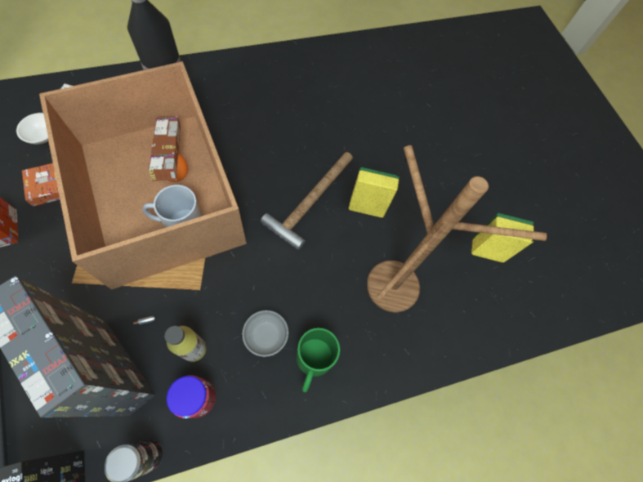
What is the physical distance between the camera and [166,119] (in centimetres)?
93.1

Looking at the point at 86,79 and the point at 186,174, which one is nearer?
the point at 186,174

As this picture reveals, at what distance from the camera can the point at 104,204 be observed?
91.7cm

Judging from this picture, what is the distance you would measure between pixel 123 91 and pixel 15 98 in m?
0.37

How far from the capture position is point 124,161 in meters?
0.97

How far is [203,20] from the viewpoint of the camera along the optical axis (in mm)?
2068

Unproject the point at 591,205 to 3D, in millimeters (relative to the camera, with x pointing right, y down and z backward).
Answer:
(701, -92, -1036)

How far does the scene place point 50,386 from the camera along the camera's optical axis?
49.1 cm

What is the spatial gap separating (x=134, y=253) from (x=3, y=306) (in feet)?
0.80

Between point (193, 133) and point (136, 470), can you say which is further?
point (193, 133)

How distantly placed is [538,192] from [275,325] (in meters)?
0.76

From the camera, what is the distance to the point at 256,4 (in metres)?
2.15

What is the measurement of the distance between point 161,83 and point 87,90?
15.2 centimetres

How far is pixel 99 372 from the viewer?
57.5 centimetres

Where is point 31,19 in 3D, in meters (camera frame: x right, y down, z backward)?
(-1.450, -1.106, -1.970)

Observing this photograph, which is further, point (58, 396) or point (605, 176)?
point (605, 176)

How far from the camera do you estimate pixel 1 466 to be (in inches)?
27.19
